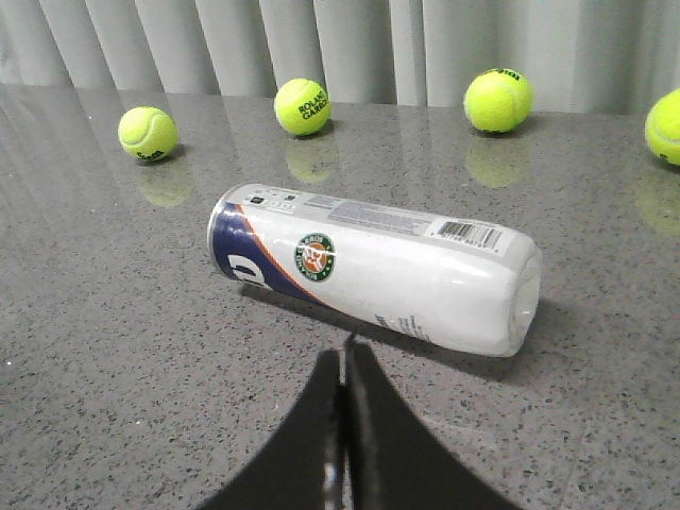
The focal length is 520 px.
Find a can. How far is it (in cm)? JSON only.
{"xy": [449, 282], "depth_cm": 26.3}
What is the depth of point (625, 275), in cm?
34.2
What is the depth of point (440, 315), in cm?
26.7
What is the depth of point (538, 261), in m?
0.277
